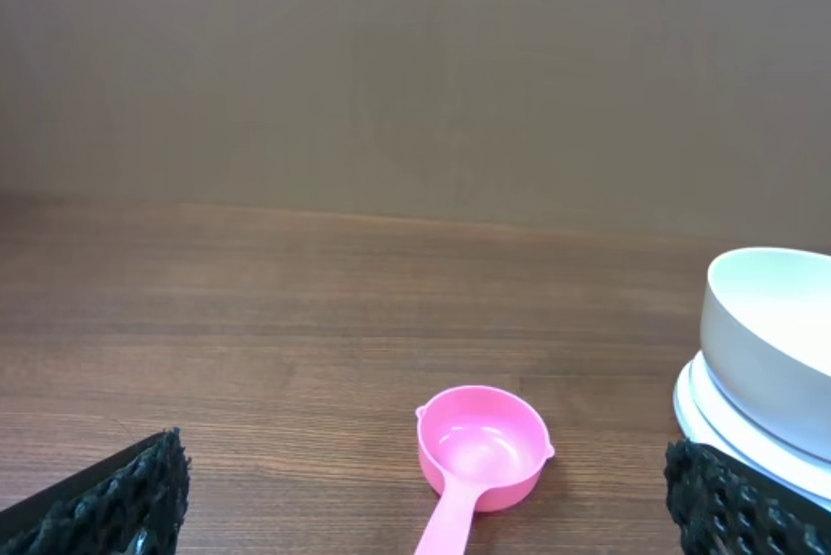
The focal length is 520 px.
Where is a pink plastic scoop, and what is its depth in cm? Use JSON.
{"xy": [483, 434], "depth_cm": 32.1}
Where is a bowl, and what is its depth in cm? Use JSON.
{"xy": [828, 333], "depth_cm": 36.7}
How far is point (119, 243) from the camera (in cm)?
51.1
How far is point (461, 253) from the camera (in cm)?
55.3
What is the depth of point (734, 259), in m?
0.351
